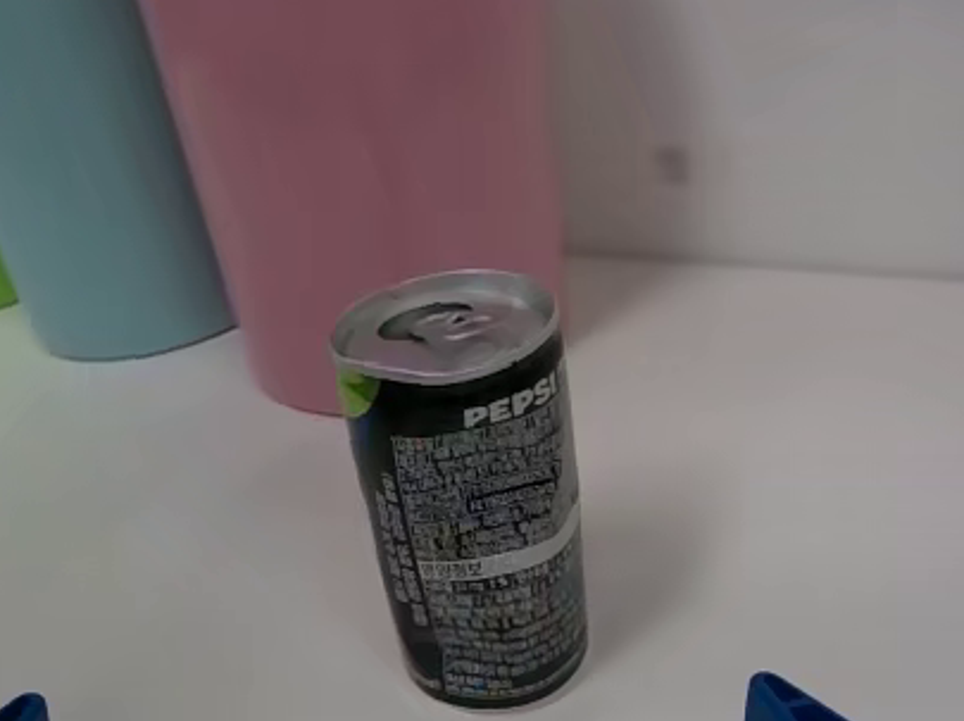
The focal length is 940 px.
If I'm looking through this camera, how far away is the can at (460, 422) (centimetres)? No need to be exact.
20
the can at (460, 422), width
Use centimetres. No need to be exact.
5
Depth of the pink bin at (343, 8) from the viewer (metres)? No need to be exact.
0.30
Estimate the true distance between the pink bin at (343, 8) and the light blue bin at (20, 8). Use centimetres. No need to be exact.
17
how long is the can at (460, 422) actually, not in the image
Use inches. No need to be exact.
4
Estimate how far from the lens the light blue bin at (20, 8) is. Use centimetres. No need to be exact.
39
